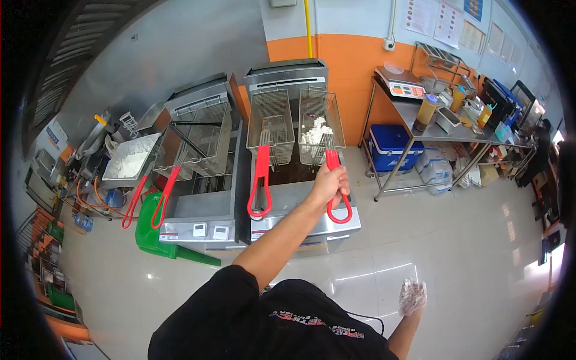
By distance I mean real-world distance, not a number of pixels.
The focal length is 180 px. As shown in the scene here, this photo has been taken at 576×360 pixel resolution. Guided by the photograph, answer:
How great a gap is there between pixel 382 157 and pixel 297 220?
1.439 metres

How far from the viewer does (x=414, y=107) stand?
1.431 m

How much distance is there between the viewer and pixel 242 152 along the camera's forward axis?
82.4 centimetres

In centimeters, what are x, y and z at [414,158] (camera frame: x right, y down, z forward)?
(126.5, -24.6, 158.1)

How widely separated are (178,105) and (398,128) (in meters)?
1.724

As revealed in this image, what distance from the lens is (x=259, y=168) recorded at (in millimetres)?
416

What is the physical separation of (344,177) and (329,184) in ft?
0.171

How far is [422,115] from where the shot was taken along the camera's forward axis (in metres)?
0.760

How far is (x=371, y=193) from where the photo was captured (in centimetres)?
159.8

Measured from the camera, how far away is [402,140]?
4.694 ft

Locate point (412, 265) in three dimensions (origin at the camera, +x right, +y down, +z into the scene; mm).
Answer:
(1033, 719, 1203)

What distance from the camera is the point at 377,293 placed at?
115.3 cm

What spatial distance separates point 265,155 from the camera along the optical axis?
0.441m

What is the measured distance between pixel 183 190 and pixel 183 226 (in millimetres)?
302

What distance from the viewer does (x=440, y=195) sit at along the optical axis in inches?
54.84

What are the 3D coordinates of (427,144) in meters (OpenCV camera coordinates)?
(1.397, -0.380, 1.476)

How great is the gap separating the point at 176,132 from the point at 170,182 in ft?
1.029

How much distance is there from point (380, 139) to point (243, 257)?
4.937 ft
